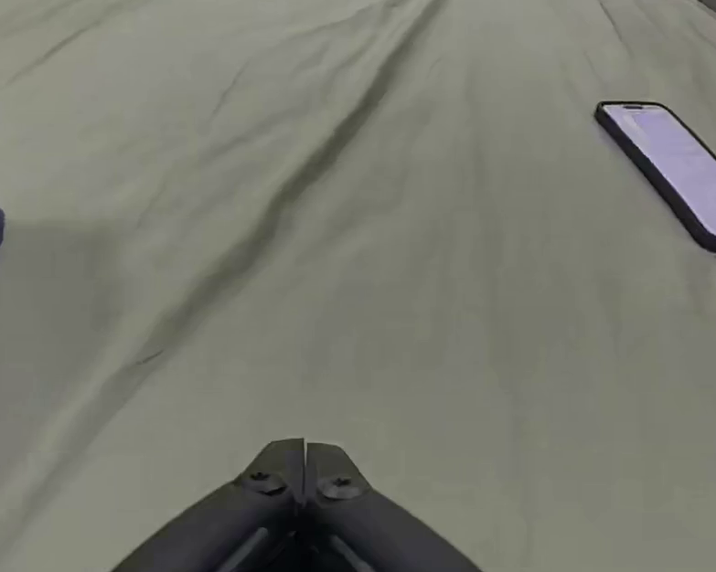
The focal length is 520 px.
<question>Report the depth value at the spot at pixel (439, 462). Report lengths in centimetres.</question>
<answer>Estimated at 18.7 cm.</answer>
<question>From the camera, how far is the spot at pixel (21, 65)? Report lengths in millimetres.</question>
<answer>Looks like 379 mm.</answer>
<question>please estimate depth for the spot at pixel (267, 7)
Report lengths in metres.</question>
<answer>The spot at pixel (267, 7) sits about 0.491 m away.</answer>
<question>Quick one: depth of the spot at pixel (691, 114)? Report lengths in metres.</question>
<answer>Roughly 0.398 m.</answer>
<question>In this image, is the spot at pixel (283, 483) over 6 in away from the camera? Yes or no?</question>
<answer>no</answer>
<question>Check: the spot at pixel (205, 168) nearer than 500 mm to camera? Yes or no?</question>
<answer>yes</answer>
